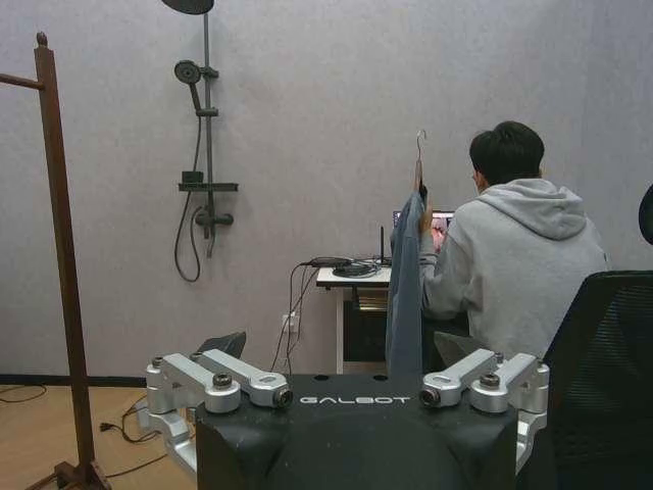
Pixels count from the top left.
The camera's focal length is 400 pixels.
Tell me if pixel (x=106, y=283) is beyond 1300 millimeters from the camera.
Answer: yes
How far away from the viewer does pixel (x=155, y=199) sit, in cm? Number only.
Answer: 211.2
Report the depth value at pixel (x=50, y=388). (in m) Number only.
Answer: 2.260
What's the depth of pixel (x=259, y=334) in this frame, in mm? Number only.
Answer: 2183
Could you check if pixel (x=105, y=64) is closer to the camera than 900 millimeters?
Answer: no
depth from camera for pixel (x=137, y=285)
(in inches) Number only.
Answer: 85.9
